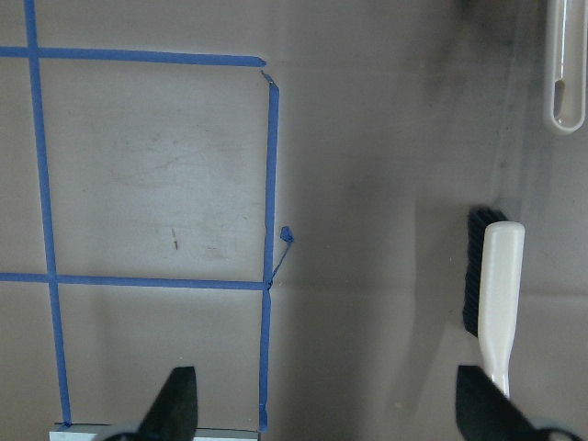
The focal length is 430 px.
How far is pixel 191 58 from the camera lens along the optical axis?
16.70 inches

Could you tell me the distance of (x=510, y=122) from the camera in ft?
1.452

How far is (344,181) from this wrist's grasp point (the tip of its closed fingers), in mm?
314

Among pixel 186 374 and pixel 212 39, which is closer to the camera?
pixel 186 374

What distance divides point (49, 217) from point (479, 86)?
473 millimetres

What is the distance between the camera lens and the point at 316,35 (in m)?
0.420

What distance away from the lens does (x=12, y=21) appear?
41.3cm

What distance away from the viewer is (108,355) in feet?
1.637

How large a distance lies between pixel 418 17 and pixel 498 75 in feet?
0.330

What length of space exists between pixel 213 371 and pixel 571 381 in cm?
43.4

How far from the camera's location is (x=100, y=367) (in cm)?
50.3

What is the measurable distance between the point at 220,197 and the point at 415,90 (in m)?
0.232

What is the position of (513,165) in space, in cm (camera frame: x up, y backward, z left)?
(6.0, -45.3, -23.1)

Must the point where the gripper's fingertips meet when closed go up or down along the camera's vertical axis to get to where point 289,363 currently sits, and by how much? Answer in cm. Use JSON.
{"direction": "down", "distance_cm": 11.0}

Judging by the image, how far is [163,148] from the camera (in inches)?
17.51

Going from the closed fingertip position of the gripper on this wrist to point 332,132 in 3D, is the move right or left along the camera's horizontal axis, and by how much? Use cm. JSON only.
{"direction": "right", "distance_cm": 2.5}

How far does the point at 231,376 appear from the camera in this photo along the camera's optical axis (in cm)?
50.8

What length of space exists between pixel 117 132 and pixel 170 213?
9.9 cm

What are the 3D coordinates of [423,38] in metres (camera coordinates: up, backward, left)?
(0.183, -0.422, -0.126)

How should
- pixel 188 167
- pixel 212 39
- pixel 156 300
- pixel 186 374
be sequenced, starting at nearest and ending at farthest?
pixel 186 374 < pixel 212 39 < pixel 188 167 < pixel 156 300

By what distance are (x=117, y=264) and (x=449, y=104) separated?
39.6 centimetres

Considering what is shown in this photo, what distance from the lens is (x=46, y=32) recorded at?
0.416 meters

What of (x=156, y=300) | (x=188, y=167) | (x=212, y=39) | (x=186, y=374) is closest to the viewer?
(x=186, y=374)

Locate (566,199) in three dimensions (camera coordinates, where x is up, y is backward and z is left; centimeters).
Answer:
(2.4, -46.2, -29.4)

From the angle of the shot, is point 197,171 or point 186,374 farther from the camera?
point 197,171

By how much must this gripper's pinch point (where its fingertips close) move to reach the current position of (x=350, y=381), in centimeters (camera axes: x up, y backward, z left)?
(-13.4, -35.1, -5.2)

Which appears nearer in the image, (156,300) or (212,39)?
(212,39)
